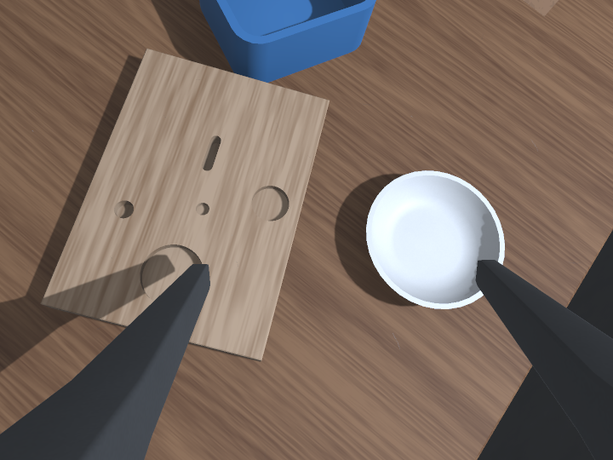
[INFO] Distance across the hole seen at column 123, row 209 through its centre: 1 cm
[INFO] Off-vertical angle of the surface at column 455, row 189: 36 deg
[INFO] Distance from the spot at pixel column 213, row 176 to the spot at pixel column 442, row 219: 14 cm
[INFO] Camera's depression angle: 72 deg
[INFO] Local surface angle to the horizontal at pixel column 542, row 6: 29 deg
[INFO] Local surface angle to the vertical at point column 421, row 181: 34 deg
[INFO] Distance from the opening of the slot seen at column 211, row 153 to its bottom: 1 cm
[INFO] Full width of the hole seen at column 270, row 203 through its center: 2 cm
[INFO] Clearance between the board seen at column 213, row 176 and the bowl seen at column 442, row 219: 4 cm
